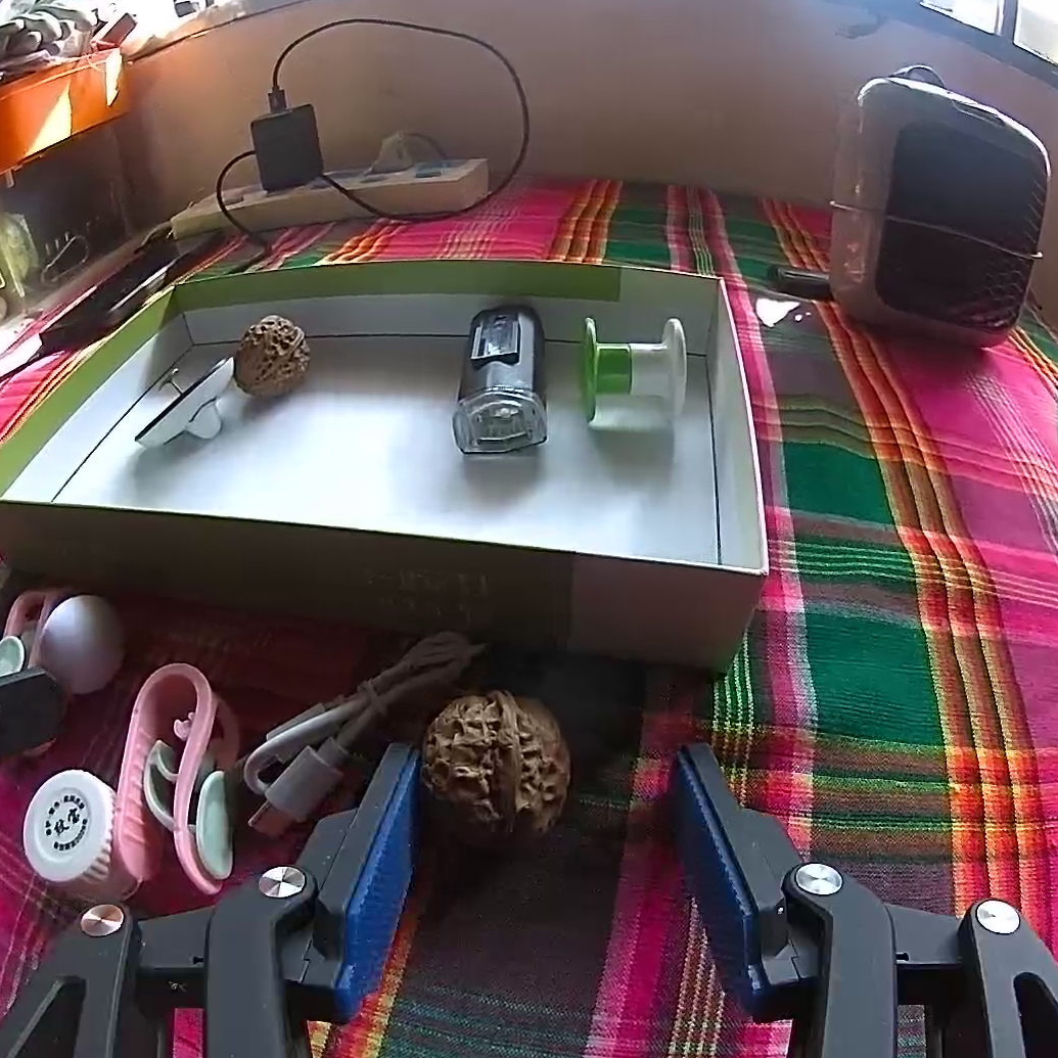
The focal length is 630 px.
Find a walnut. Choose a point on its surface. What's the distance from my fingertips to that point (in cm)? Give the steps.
Where the fingertips would meet: pixel (548, 775), depth ~ 12.9 cm
Walnut: pixel (493, 753), depth ~ 10.8 cm
Ahead = object depth - fingertip depth = 10.8 - 12.9 = -2.1 cm
Right of the fingertips ~ -1.0 cm
Down from the fingertips ~ -1.0 cm
Total distance = sqrt(ahead**2 + right**2 + down**2) = sqrt((-2.1)**2 + (-1.0)**2 + (-1.0)**2) = 2.5 cm
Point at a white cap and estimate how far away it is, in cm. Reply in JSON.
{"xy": [73, 809], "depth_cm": 10.0}
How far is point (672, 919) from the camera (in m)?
0.108
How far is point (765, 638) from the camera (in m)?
0.147
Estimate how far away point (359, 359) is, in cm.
22.8
